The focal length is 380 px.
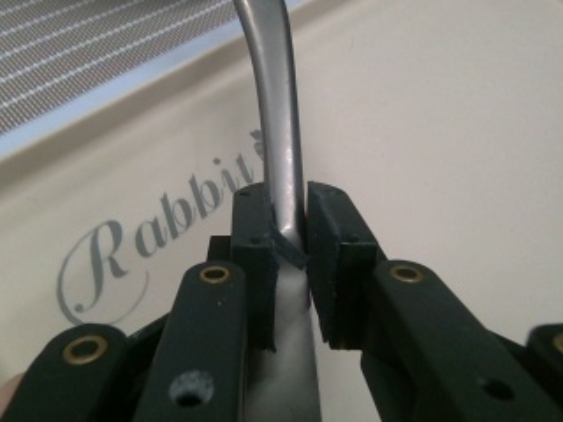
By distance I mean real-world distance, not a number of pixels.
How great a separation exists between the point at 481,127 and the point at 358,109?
64 millimetres

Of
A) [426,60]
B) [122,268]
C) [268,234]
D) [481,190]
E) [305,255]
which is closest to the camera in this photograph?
[268,234]

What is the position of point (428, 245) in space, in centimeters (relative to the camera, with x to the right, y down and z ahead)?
(5.9, 1.4, 16.0)

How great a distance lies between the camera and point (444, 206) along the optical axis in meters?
0.170

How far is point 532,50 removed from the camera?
0.237m

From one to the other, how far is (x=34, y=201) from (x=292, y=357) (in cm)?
10.5

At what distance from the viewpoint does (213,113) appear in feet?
0.539

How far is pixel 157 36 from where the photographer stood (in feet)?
0.599

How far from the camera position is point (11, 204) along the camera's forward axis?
0.409ft

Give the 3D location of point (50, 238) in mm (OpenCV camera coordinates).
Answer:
(-79, 9, 124)

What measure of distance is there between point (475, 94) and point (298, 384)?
0.186m

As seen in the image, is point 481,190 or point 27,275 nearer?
point 27,275

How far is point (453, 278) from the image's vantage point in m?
0.156

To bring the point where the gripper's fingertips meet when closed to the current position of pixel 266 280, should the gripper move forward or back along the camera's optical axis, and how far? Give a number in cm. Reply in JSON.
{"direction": "back", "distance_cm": 3.4}

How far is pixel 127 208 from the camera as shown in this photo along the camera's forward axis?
13.6 cm

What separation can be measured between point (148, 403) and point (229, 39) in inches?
6.41

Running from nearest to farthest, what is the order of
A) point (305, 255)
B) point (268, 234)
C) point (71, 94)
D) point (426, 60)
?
1. point (268, 234)
2. point (305, 255)
3. point (71, 94)
4. point (426, 60)

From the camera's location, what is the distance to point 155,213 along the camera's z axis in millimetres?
137

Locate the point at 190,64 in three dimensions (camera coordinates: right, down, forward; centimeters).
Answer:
(-3.9, -6.3, 16.1)

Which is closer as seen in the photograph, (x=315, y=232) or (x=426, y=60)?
(x=315, y=232)

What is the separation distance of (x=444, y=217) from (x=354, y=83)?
0.253ft

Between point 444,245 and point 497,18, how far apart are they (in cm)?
17.0

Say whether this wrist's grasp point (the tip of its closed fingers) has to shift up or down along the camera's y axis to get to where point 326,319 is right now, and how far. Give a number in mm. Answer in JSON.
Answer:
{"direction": "down", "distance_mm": 22}

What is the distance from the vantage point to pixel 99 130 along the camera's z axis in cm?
14.2

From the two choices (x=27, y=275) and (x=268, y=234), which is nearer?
(x=268, y=234)

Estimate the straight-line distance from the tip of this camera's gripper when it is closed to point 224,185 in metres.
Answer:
0.046

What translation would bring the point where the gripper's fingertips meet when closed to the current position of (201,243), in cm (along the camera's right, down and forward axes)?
(-2.9, 1.0, 2.4)
